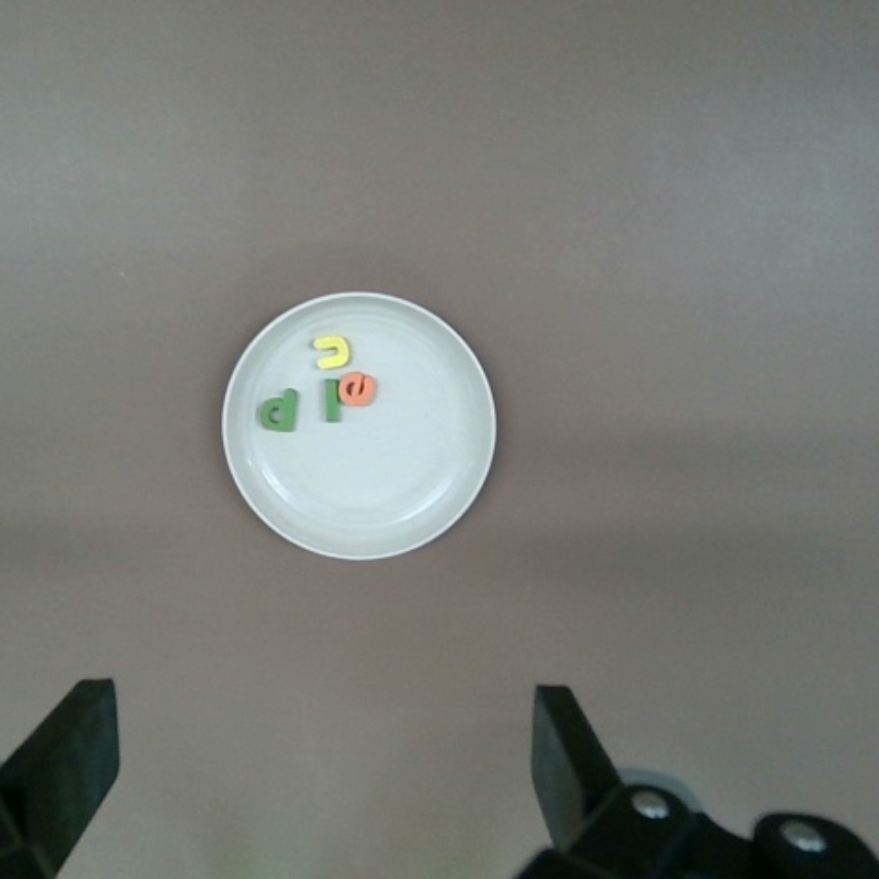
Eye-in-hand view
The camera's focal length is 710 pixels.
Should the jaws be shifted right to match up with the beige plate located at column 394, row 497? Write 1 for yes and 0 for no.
1
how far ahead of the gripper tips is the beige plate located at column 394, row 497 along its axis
Something like 0.381 m.
